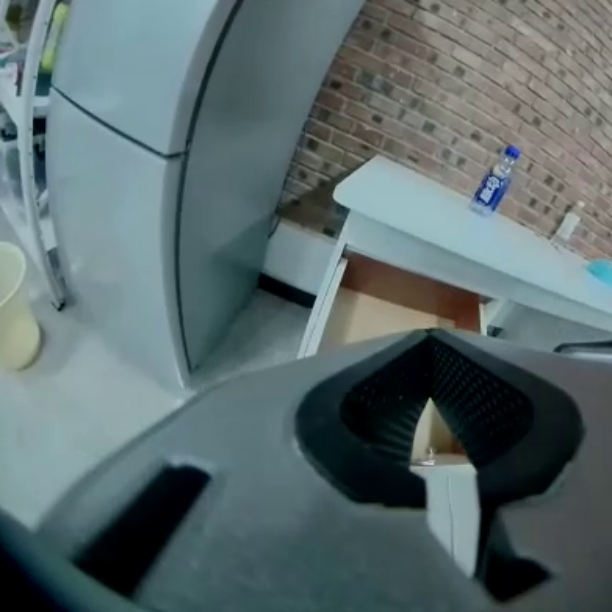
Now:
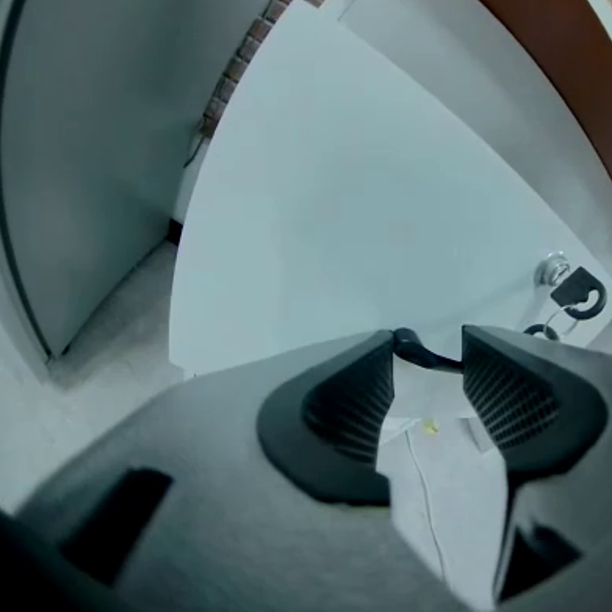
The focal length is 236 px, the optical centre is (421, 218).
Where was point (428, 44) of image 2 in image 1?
[380, 235]
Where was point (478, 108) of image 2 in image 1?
[405, 251]
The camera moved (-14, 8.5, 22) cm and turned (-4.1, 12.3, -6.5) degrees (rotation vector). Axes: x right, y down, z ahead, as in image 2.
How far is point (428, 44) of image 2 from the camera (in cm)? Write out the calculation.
Same point in image 1: (380, 235)
Lens distortion: too large to triangulate
Estimated depth ≈ 11.1 cm
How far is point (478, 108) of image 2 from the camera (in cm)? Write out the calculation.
Same point in image 1: (405, 251)
Lens distortion: too large to triangulate
Estimated depth ≈ 13.3 cm
